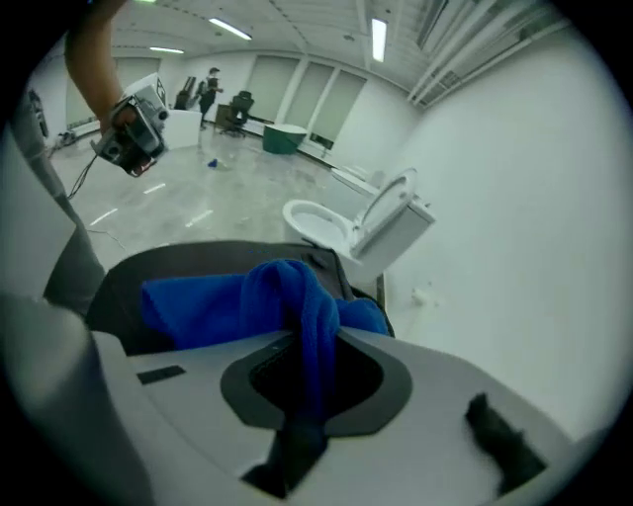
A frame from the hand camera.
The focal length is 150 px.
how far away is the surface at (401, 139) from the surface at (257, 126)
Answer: 11.4 ft
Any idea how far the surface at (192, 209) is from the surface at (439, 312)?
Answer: 5.9 ft
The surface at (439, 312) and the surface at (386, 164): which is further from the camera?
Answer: The surface at (386, 164)
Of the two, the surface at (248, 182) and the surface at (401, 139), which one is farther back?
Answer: The surface at (401, 139)
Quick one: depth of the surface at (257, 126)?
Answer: 9.8 ft
